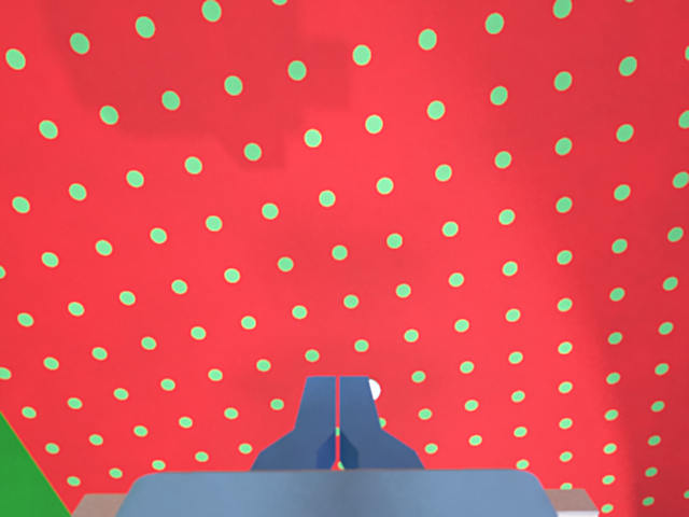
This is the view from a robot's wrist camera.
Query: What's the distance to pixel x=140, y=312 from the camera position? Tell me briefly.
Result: The camera sees pixel x=140, y=312 at a depth of 9.1 in.
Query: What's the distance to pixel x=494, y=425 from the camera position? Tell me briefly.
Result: The camera sees pixel x=494, y=425 at a depth of 10.6 in.
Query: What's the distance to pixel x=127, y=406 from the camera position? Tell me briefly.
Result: The camera sees pixel x=127, y=406 at a depth of 10.0 in.
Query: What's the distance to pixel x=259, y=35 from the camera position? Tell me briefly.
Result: The camera sees pixel x=259, y=35 at a depth of 7.1 in.
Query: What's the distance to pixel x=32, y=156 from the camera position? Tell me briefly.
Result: The camera sees pixel x=32, y=156 at a depth of 7.7 in.
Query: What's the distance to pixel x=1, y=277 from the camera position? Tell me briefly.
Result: The camera sees pixel x=1, y=277 at a depth of 8.6 in.
